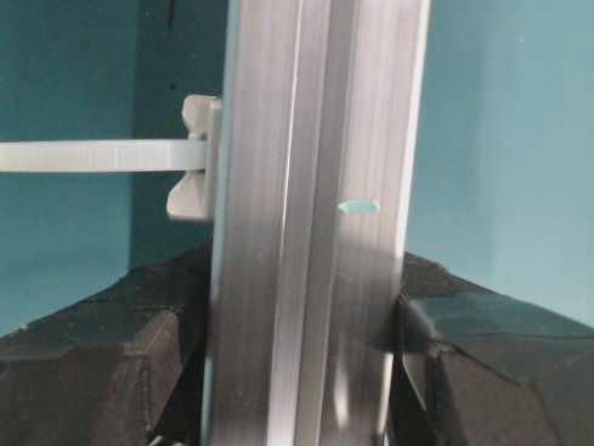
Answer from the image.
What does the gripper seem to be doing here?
Handling a long bar
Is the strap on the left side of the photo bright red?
No, the strap on the left is white.
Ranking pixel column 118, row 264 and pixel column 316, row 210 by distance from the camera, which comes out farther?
pixel column 118, row 264
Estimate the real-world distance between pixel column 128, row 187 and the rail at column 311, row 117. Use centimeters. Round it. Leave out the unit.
6
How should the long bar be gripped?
Firmly, by its opposite sides
